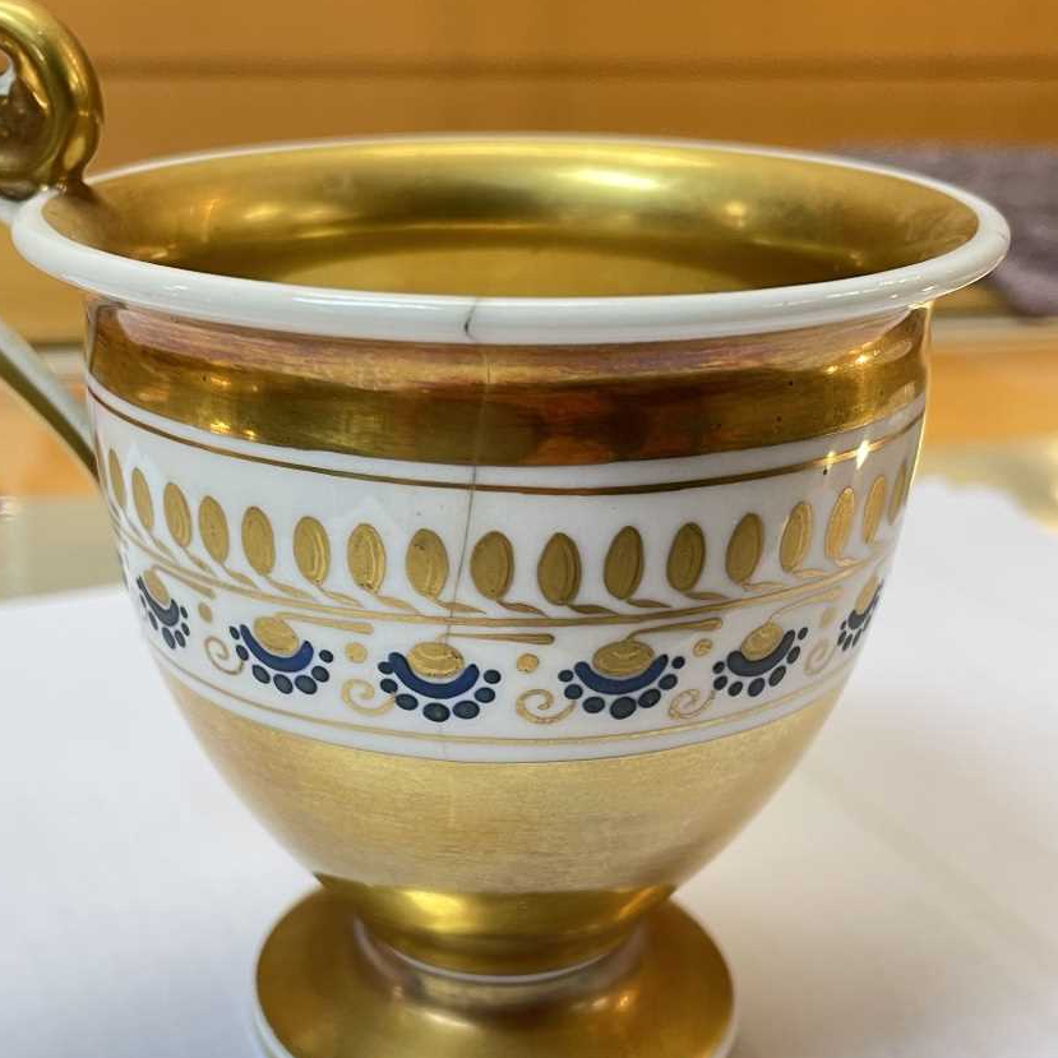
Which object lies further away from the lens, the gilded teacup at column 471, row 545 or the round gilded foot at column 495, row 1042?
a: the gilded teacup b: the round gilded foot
b
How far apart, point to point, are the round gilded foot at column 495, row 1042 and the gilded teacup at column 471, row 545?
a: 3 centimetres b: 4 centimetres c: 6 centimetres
c
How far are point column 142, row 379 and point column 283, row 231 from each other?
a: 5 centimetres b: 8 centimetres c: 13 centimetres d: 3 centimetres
a
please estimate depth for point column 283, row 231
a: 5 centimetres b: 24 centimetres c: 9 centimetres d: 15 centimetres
b
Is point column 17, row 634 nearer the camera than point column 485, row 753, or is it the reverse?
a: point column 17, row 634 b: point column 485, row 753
b
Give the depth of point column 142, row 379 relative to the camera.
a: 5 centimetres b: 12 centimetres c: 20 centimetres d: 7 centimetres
c
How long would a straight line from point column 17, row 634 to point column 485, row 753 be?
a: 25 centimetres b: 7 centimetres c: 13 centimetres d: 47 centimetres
c
